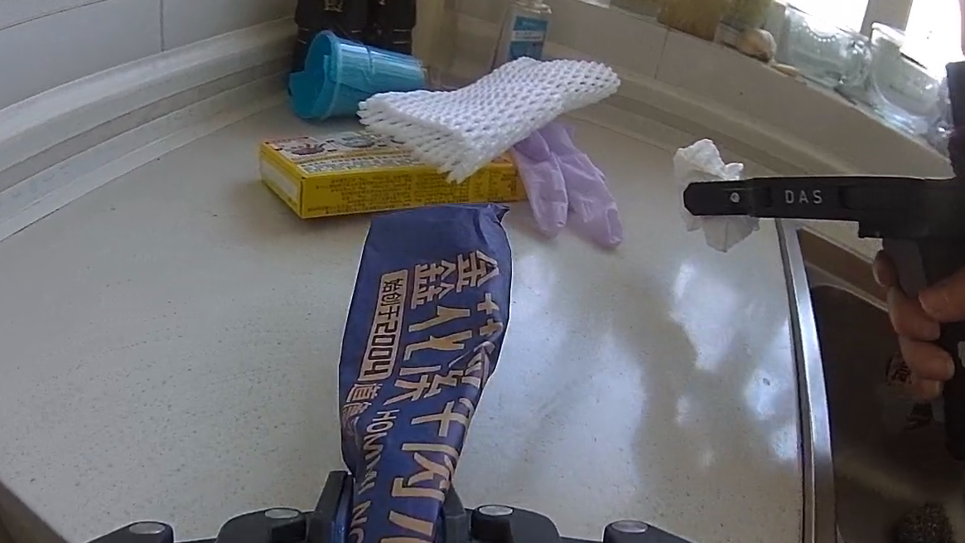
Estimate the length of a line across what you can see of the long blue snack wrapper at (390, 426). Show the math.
True size ≈ 2.6 cm
Edges: (338, 418), (466, 438)
Apparent size = √((466 - 338)² + (438 - 418)²) = 130 px
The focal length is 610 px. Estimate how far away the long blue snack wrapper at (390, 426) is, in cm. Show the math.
Distance = focal length · true size / apparent size = 610 · 2.6 / 130 = 12.2 cm
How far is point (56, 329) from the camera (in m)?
0.230
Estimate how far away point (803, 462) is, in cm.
21.8
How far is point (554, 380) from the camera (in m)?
0.241
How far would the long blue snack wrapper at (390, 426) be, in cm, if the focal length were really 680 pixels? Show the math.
Distance = focal length · true size / apparent size = 680 · 2.6 / 130 = 13.6 cm
